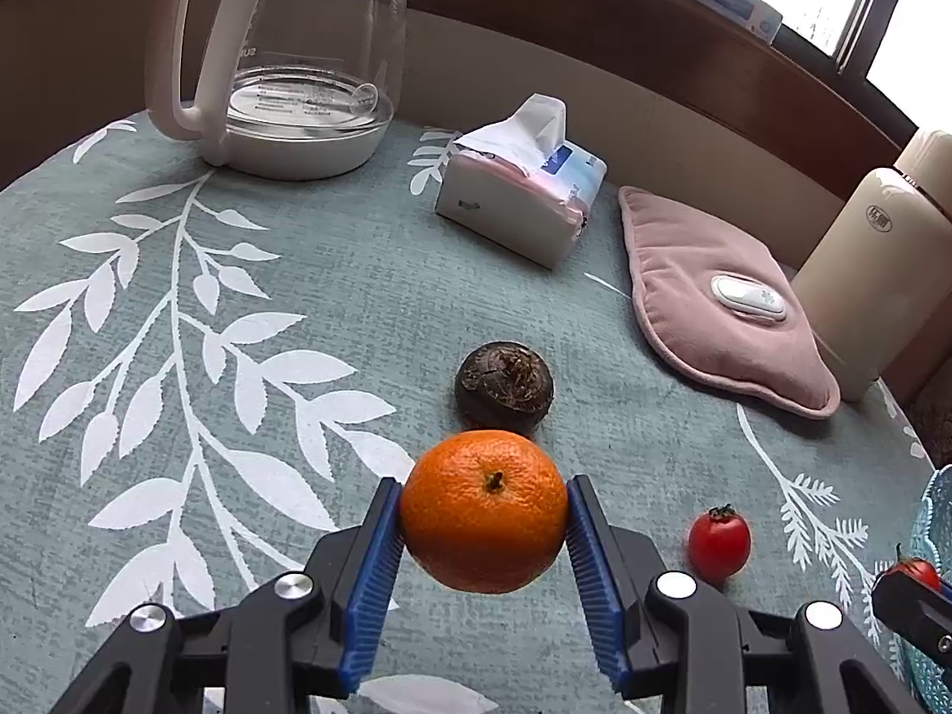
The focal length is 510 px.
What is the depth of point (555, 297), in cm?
29.3
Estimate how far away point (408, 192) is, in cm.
33.6
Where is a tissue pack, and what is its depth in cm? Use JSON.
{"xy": [519, 184], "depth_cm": 29.6}
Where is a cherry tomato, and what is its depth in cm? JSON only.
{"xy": [719, 539], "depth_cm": 18.2}
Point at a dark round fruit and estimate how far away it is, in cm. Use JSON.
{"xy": [505, 384], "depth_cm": 20.7}
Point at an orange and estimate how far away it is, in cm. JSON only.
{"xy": [482, 502], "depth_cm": 10.3}
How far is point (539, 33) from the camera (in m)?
0.42
